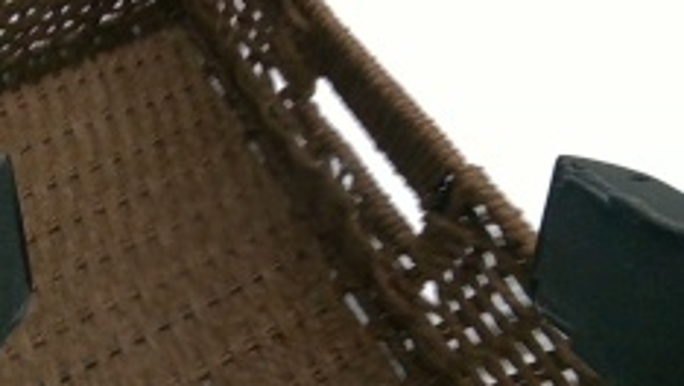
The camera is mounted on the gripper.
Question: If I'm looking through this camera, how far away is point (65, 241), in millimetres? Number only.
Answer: 285

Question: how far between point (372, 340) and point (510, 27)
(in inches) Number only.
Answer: 8.8

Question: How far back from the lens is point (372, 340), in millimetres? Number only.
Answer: 281

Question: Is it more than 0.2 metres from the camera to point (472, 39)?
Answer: Yes.

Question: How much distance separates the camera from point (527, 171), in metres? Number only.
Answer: 0.350

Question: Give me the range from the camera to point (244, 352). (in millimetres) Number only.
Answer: 268

